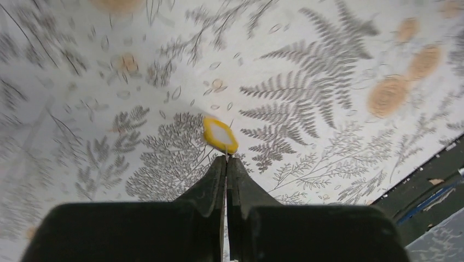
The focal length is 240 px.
[request] How wide must the gripper open to fit around the yellow-tagged key near (218, 134)?
[reply] 2.3 cm
[request] What's the biggest dimension of the yellow-tagged key near (218, 134)?
[reply] 3.4 cm
